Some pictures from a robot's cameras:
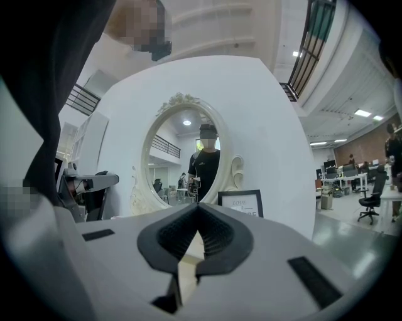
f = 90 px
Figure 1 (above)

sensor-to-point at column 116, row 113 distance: 83.1 cm
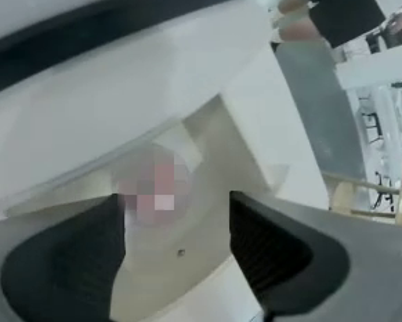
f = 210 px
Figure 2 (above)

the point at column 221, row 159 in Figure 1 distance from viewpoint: 37.2 cm
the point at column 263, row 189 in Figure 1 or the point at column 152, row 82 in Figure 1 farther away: the point at column 152, row 82 in Figure 1
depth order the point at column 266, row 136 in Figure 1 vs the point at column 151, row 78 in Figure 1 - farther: the point at column 151, row 78 in Figure 1
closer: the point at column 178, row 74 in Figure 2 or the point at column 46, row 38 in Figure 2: the point at column 46, row 38 in Figure 2
